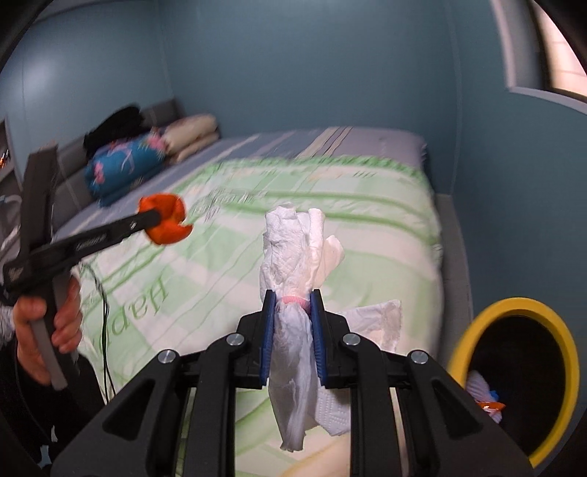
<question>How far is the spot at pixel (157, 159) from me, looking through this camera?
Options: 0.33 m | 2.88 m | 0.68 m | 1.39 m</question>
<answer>1.39 m</answer>
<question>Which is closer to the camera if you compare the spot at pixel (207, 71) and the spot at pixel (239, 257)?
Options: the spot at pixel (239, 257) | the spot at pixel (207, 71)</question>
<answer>the spot at pixel (239, 257)</answer>
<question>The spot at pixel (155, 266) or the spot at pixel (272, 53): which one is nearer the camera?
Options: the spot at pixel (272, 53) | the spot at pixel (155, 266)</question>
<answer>the spot at pixel (155, 266)</answer>
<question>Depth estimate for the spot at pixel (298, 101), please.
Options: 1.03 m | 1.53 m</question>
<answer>1.53 m</answer>
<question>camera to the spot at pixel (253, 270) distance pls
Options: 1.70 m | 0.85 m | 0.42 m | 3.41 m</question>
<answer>0.42 m</answer>
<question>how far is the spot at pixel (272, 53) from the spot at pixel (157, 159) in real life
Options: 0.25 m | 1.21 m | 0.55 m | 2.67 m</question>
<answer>1.21 m</answer>
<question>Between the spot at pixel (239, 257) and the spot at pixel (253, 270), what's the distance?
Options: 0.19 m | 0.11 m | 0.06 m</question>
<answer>0.06 m</answer>
